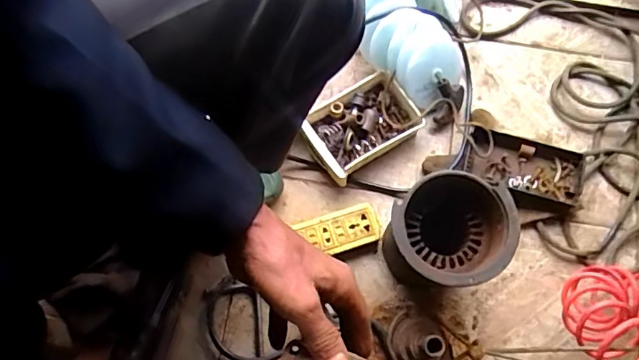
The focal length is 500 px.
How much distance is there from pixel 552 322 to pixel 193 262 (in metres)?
0.541

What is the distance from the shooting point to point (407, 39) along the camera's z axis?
77.4cm

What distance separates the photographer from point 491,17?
887mm

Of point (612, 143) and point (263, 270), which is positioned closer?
point (263, 270)

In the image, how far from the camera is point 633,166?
80.2 centimetres

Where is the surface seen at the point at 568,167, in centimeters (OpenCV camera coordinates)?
(39.2, -2.0, 78.7)

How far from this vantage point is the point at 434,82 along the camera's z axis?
0.808 meters

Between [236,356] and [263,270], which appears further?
[236,356]

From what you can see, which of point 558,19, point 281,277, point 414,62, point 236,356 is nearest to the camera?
point 281,277

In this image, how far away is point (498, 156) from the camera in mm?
788

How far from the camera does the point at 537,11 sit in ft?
2.916

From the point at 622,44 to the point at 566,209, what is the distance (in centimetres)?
34.0

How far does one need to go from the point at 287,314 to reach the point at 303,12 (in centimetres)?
21.2

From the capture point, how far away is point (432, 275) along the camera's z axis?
576 mm

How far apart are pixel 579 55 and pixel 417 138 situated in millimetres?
332

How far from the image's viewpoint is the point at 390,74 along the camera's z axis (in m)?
0.812

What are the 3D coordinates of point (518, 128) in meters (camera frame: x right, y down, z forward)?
(0.330, -0.085, 0.831)

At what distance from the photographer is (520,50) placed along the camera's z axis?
2.869 ft

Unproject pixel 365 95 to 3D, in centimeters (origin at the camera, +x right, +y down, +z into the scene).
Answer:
(7.7, -14.1, 83.7)

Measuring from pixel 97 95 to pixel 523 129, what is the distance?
2.289ft

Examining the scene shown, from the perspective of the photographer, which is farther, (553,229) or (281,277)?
(553,229)

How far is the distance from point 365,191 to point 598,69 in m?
0.460

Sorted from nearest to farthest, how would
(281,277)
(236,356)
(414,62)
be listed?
1. (281,277)
2. (236,356)
3. (414,62)
